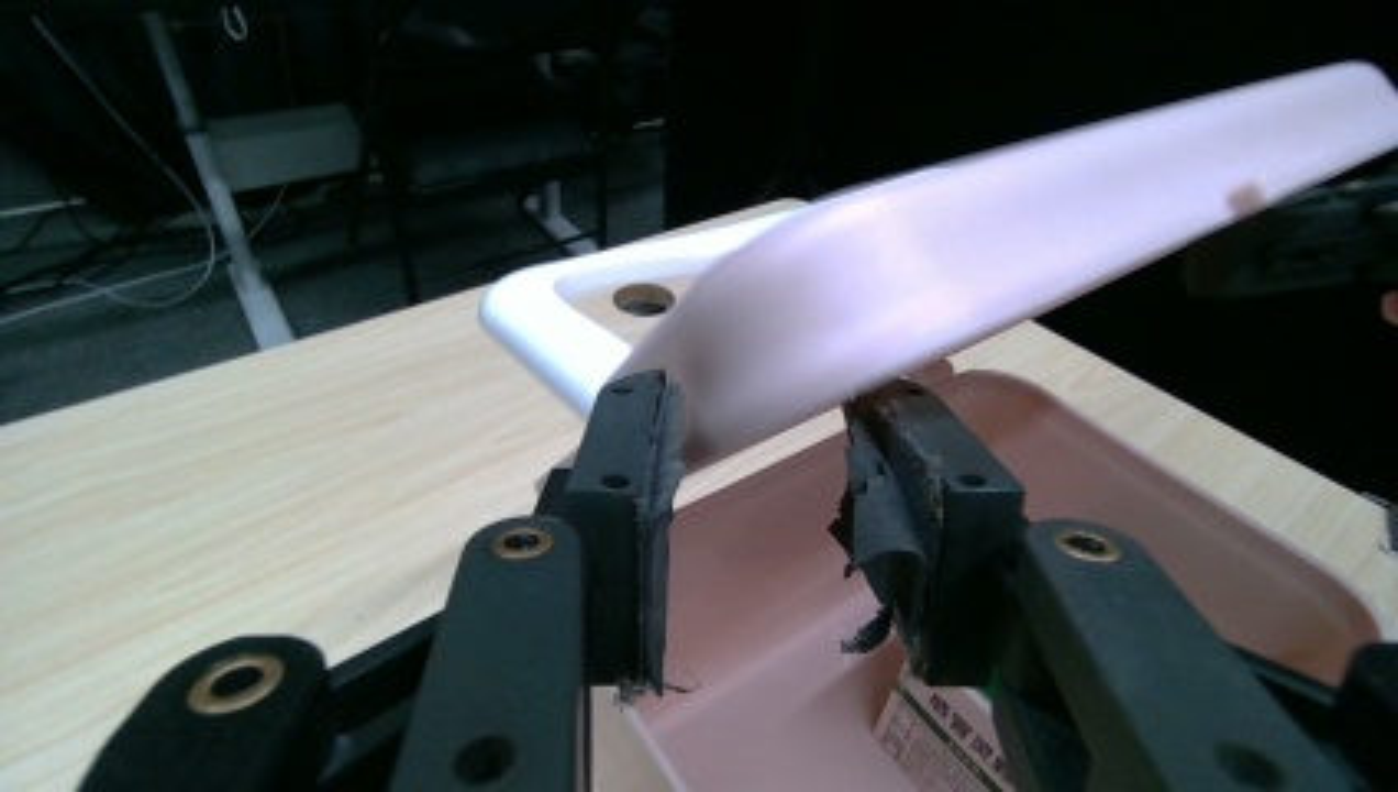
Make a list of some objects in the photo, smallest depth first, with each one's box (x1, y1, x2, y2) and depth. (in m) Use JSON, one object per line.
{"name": "pink plastic bin", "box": [640, 373, 1378, 792], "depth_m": 0.314}
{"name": "black chair", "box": [350, 0, 613, 304], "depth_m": 1.334}

